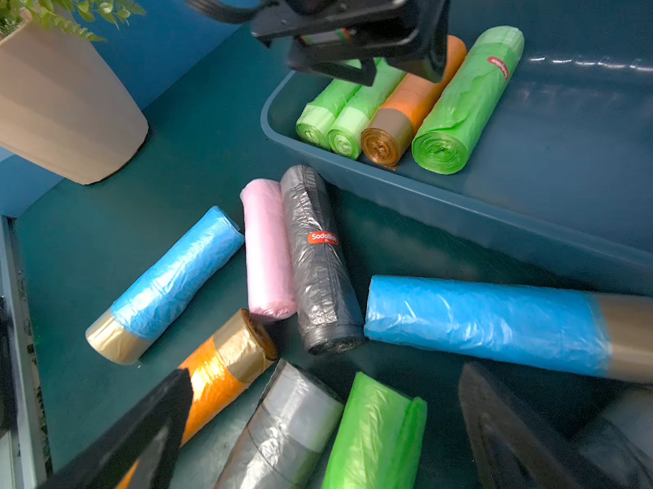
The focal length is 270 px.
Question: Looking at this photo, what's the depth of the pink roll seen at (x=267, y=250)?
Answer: 9.4 in

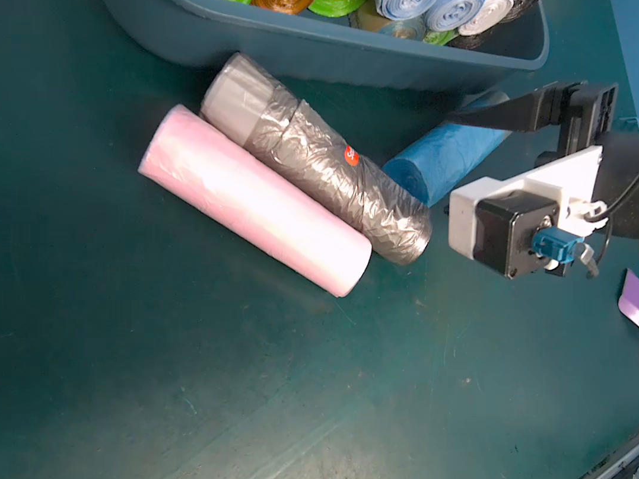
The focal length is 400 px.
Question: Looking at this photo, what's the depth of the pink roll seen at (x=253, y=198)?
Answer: 8.7 in

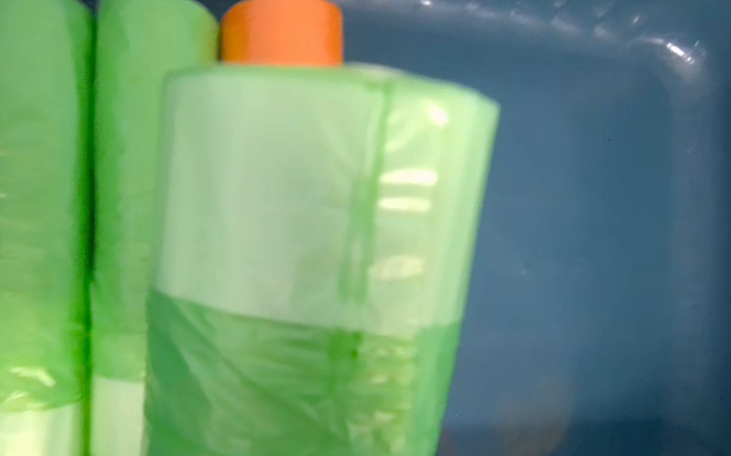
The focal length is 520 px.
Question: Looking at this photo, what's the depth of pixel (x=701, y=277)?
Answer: 11.2 in

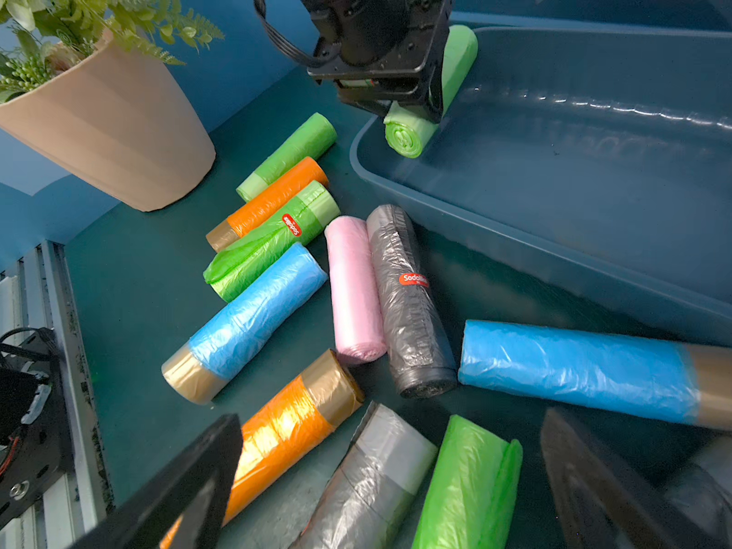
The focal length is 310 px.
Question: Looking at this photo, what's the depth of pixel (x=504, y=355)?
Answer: 7.8 in

